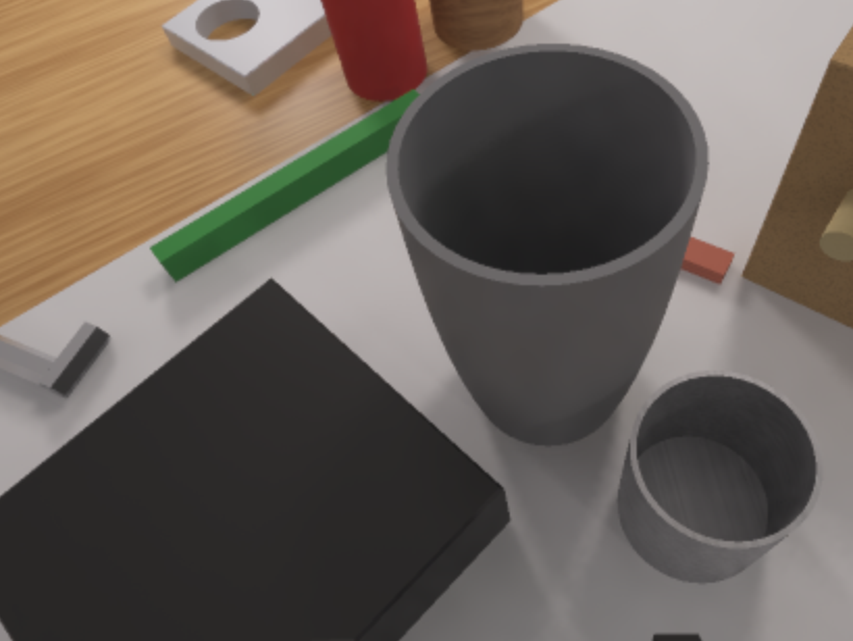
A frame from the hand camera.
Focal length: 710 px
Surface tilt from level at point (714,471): 0 deg
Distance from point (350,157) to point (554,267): 9.3 centimeters
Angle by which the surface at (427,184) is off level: 89 deg
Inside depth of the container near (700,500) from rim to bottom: 3.7 centimeters
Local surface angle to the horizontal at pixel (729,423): 89 deg
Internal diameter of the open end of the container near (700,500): 3.7 centimeters
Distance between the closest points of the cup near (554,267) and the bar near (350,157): 8.2 centimeters
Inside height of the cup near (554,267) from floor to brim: 9.0 centimeters
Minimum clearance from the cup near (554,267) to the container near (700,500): 0.7 centimeters
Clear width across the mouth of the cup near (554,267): 5.4 centimeters
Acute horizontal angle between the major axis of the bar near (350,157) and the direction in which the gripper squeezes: 37 deg
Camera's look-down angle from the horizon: 58 deg
